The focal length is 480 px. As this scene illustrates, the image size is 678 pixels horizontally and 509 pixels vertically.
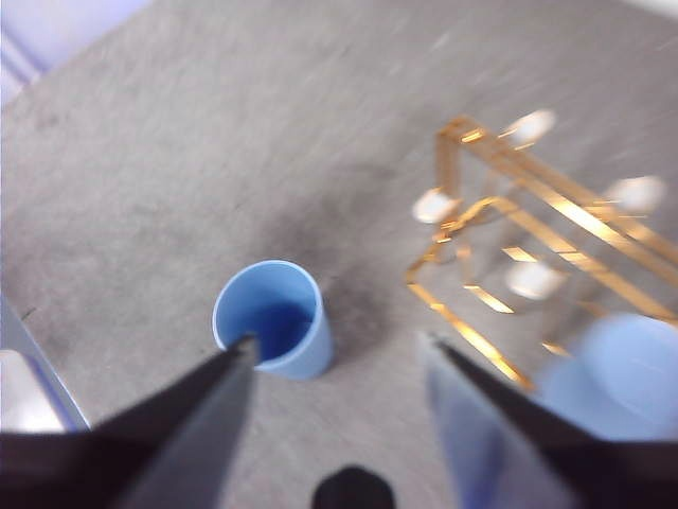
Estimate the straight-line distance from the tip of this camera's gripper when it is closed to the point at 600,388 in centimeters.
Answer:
19.3

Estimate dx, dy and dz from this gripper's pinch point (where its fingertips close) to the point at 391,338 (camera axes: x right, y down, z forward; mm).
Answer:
(41, 53, 304)

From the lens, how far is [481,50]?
0.584 metres

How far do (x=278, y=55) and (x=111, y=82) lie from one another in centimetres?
23.4

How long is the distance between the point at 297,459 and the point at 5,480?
0.379 metres

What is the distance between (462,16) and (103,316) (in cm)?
55.7

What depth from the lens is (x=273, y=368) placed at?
0.341 m

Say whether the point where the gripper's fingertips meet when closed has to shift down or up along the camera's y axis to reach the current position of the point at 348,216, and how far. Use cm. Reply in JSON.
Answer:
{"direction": "up", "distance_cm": 6.4}

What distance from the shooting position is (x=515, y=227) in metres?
0.468

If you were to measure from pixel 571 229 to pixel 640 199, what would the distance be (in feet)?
0.508

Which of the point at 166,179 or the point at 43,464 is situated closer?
the point at 43,464

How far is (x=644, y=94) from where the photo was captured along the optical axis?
1.695 feet

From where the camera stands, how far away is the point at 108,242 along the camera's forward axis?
53.4cm

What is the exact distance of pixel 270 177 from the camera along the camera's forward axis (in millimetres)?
543

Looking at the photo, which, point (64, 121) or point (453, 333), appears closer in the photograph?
point (453, 333)

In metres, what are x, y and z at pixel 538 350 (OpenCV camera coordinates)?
(0.164, 0.084, 0.412)

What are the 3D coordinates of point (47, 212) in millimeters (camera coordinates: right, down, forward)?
(-355, -48, 568)

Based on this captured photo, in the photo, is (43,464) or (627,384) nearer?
(43,464)

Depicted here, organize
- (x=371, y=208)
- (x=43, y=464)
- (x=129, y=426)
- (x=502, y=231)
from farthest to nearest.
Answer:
(x=371, y=208), (x=502, y=231), (x=129, y=426), (x=43, y=464)

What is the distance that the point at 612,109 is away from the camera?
514 mm

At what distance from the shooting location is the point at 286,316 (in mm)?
444

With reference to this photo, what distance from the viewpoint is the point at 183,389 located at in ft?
0.310

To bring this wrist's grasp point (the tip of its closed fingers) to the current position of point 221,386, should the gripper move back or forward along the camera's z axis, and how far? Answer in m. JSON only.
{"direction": "back", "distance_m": 0.035}

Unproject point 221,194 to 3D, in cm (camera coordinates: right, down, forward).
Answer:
(-14.2, -6.6, 54.2)

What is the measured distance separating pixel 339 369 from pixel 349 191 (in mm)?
194

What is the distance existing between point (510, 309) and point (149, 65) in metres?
0.570

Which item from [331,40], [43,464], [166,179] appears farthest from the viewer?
[331,40]
